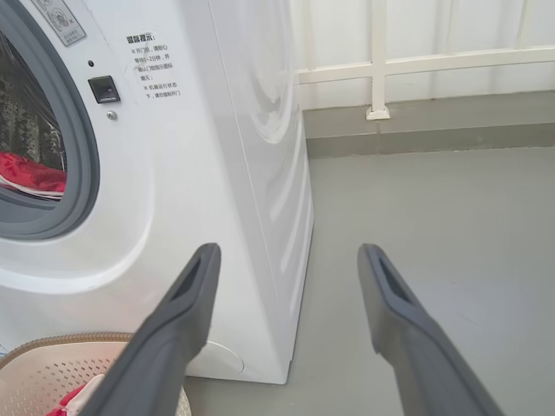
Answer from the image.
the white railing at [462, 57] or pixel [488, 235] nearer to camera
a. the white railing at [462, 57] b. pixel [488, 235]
b
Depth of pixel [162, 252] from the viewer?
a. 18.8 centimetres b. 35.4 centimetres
b
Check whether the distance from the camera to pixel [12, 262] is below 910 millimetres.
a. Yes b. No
a
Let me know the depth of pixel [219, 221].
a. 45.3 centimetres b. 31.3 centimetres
b
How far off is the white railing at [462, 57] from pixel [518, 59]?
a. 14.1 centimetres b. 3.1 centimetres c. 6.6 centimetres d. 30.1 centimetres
a
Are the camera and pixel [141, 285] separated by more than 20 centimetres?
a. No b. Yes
b
